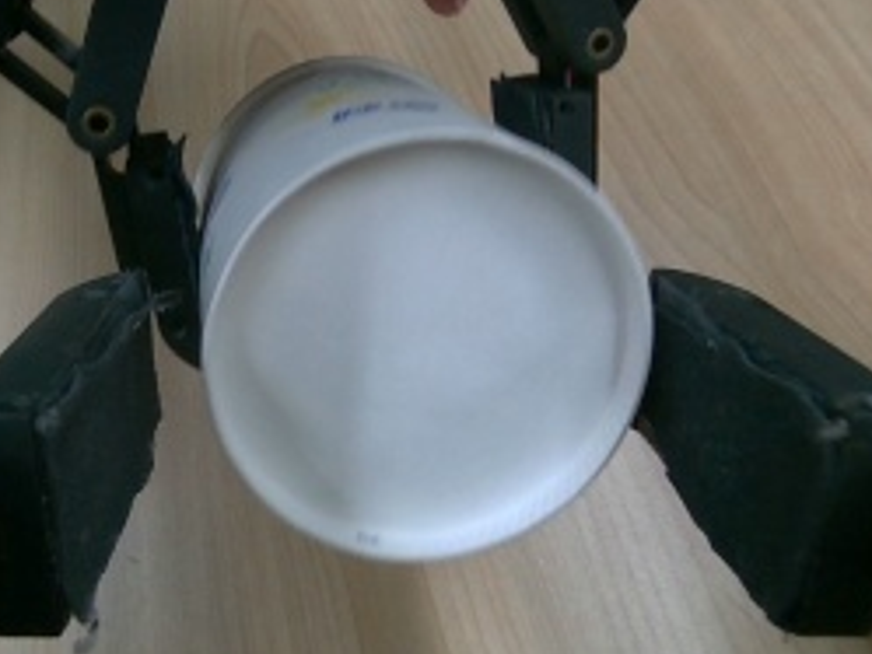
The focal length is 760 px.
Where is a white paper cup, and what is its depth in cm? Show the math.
Pixel: (425, 299)
Edges: (205, 314), (646, 301)
Size in pixels = √((646 - 205)² + (314 - 301)²) = 441 px
True size ≈ 5.1 cm
Depth = focal length · true size / size in pixels = 760 · 5.1 / 441 = 8.8 cm
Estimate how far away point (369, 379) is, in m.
0.101
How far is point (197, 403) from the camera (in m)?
0.223
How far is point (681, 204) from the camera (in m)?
0.245
